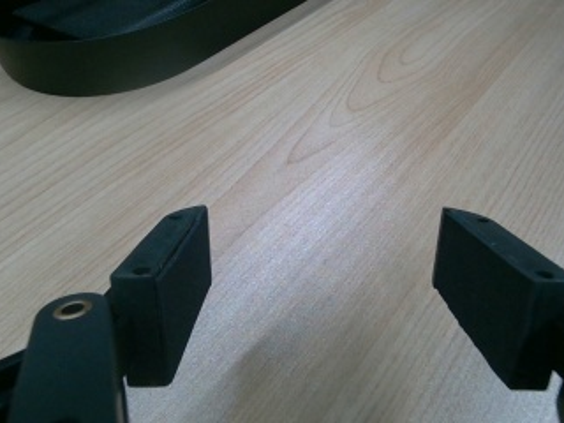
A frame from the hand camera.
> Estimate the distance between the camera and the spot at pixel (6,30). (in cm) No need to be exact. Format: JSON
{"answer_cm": 25}
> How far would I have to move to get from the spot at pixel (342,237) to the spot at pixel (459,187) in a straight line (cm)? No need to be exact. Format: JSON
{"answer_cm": 5}
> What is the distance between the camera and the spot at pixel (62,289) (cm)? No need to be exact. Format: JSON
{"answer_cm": 14}
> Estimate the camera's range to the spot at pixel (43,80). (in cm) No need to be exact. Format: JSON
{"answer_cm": 20}
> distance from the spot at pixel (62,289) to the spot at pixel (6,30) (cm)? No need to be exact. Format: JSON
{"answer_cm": 20}
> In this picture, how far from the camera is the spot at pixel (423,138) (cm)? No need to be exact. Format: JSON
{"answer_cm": 17}
